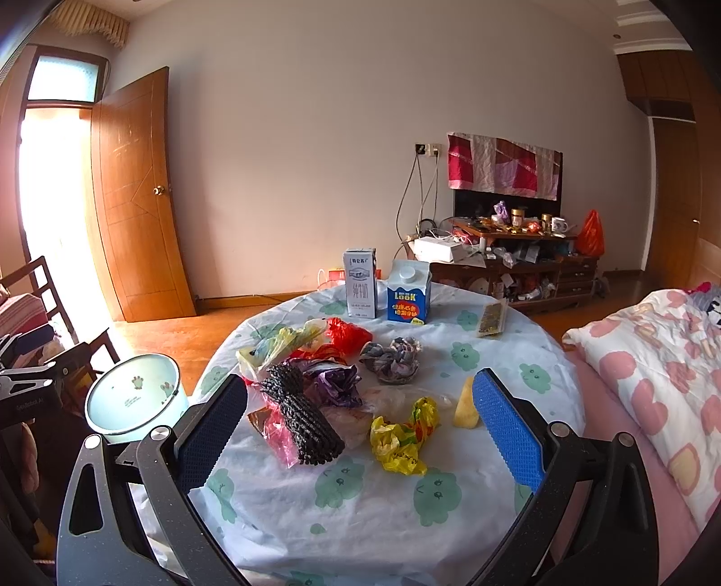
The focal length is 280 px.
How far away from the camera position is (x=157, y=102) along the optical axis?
3.821 ft

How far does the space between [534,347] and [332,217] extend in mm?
1584

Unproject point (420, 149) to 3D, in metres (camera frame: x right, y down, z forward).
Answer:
(0.418, -0.961, 1.617)

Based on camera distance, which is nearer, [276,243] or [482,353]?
[482,353]

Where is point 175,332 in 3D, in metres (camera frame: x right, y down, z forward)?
(-1.283, 0.260, 1.661)

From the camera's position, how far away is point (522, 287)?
159.8 cm

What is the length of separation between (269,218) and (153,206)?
0.867 meters

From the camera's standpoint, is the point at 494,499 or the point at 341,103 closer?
the point at 494,499

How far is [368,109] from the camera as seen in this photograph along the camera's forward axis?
1490 millimetres

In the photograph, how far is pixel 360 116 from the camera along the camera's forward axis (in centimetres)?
151.1

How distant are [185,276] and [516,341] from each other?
200.2cm

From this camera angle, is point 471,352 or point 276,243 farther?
point 276,243

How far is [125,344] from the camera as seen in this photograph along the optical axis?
1.519 m

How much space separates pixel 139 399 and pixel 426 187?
183.9cm

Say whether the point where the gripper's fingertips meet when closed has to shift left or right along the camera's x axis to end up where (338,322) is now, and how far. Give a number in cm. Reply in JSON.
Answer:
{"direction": "left", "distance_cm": 3.1}

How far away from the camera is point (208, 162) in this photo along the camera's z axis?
1538mm

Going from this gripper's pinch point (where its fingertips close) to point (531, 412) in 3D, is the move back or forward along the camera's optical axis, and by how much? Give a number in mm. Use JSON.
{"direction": "back", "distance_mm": 57}

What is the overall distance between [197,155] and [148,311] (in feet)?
4.181

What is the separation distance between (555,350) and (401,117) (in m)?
1.694

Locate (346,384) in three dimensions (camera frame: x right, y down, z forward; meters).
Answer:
(-0.011, 0.099, 0.300)

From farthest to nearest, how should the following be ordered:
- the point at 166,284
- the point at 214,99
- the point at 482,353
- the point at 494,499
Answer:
1. the point at 166,284
2. the point at 214,99
3. the point at 482,353
4. the point at 494,499

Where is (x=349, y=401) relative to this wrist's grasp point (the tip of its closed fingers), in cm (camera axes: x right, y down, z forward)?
(-0.8, 7.8, 15.7)

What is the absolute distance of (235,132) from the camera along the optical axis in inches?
58.19

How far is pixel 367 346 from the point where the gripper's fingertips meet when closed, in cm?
27.4

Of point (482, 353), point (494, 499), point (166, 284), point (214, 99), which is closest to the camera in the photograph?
point (494, 499)

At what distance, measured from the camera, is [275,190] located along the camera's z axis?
1.675 m

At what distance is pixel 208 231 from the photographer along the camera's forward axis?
173.4cm
